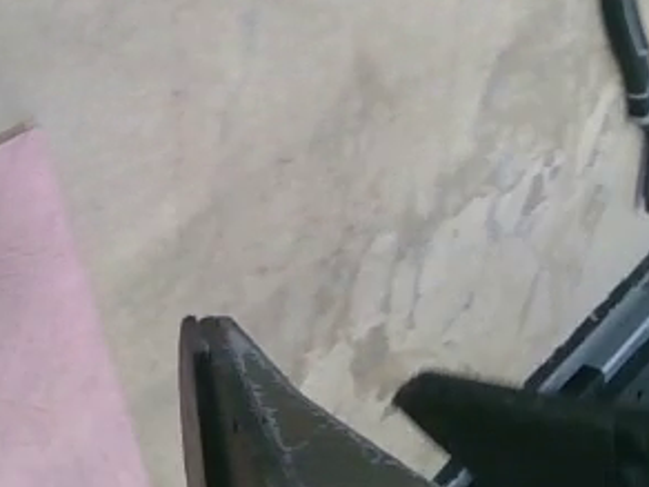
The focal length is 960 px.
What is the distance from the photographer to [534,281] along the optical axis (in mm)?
488

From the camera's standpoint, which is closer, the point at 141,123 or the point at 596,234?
the point at 141,123

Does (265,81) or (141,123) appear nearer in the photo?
(141,123)

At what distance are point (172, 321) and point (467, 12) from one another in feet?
0.594

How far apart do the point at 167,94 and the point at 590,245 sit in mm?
311

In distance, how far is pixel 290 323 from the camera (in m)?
0.347

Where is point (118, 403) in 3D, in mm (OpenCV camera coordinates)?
(-63, 49, 288)

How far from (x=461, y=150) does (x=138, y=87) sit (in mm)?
178

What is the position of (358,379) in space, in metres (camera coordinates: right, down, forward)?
(0.011, 0.053, 0.390)

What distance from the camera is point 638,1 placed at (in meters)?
0.511

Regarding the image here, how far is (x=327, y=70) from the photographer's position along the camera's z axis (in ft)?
1.089

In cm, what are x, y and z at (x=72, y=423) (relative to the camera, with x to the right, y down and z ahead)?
(-7.4, 5.3, 27.5)

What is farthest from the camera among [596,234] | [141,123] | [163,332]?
[596,234]

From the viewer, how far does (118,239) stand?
274 millimetres

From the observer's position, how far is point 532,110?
448 millimetres

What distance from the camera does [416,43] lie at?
369mm

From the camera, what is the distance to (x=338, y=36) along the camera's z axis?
33.2 cm

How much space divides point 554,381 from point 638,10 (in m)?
0.194

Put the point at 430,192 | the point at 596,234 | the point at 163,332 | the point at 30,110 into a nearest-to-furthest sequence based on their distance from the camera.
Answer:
1. the point at 30,110
2. the point at 163,332
3. the point at 430,192
4. the point at 596,234

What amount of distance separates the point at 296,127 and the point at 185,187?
5.3cm

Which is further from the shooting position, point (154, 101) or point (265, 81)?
point (265, 81)

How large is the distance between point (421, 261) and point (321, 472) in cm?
31.9

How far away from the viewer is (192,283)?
0.992ft
